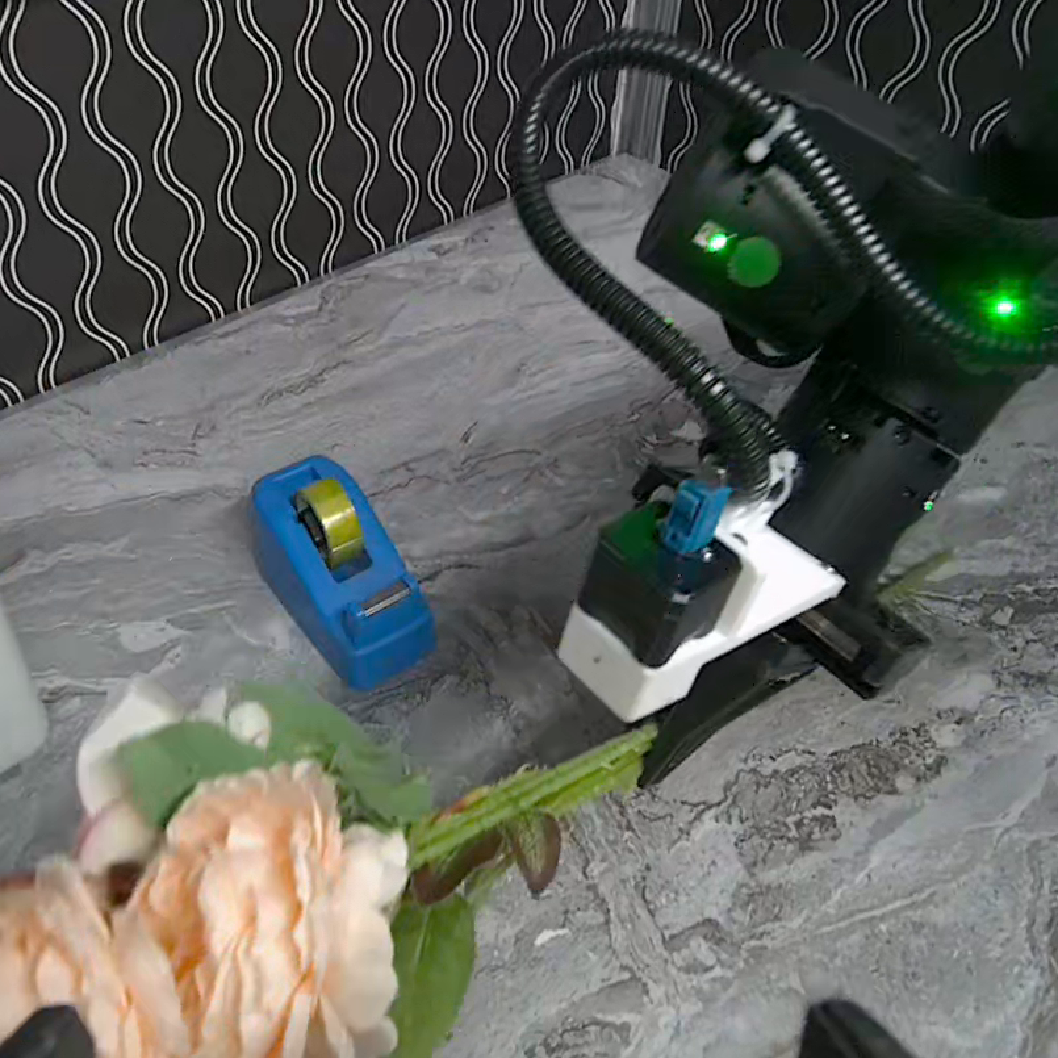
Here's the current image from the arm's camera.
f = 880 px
Q1. Which half of the photo would you search to find the peach flower at <268, 895>, left or right?
A1. left

Q2. Would the test x > width / 2 evaluate to true for the peach flower at <268, 895>?
A2. no

Q3. If the picture loses rows of pixels from its top, does the peach flower at <268, 895> outlast the blue tape dispenser at <338, 577>?
A3. yes

